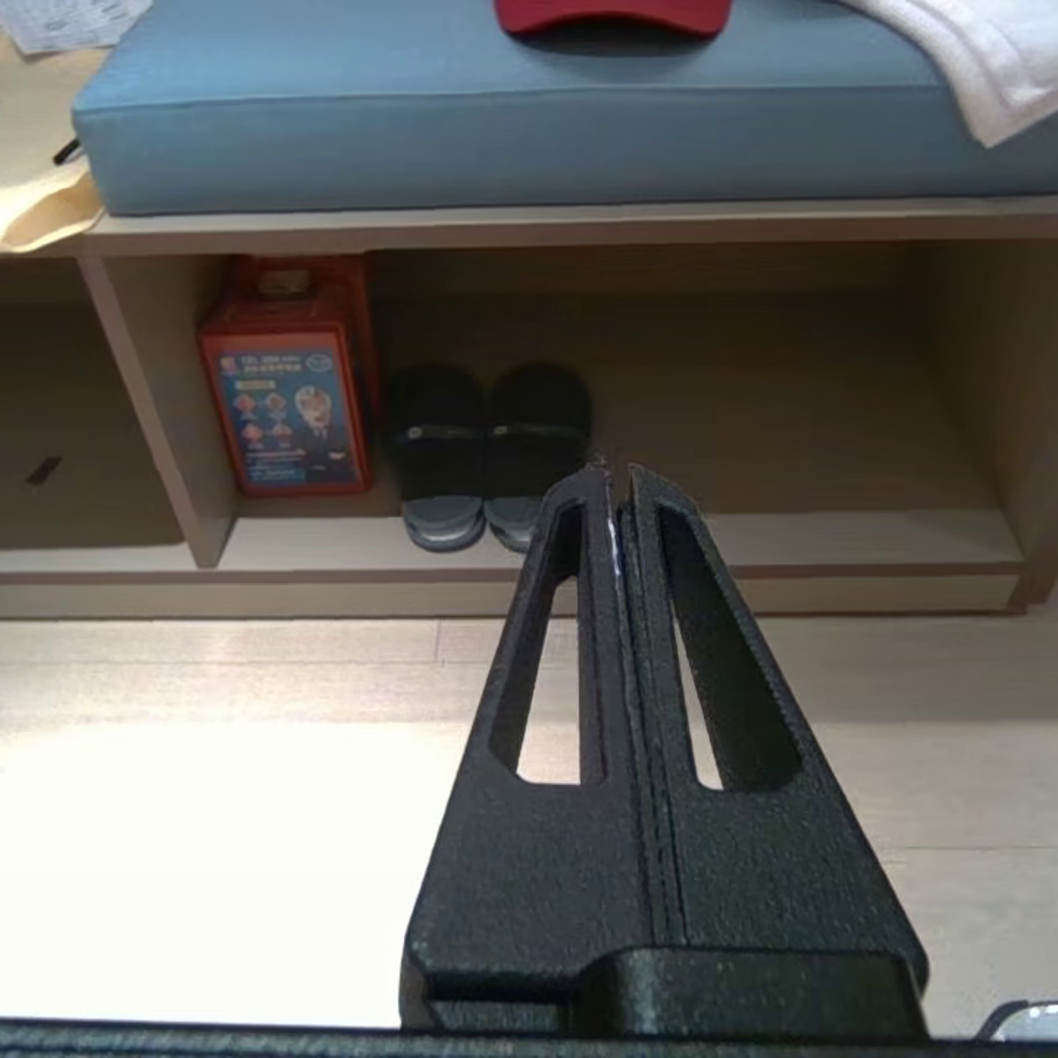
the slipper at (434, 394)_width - 0.095 meters.
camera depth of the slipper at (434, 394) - 1.058 meters.
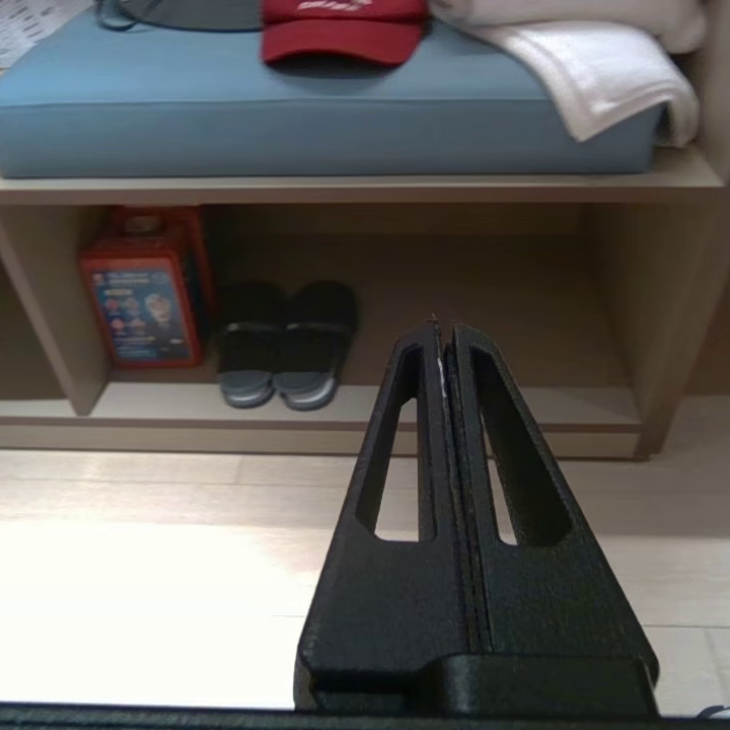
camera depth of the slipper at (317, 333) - 1.014 meters.
